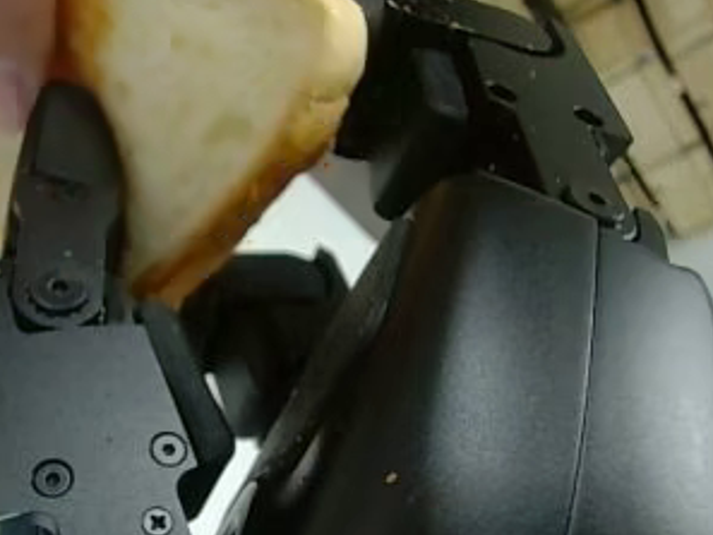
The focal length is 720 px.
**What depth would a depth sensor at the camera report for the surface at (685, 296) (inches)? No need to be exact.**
3 in

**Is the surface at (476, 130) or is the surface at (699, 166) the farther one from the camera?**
the surface at (699, 166)

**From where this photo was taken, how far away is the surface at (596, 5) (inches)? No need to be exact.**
109 in

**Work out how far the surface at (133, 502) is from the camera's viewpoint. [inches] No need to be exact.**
3 in

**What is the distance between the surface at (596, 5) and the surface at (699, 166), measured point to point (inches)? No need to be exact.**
30 in

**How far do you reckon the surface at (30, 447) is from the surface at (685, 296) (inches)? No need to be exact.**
3 in

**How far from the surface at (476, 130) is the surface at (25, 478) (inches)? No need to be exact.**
3 in

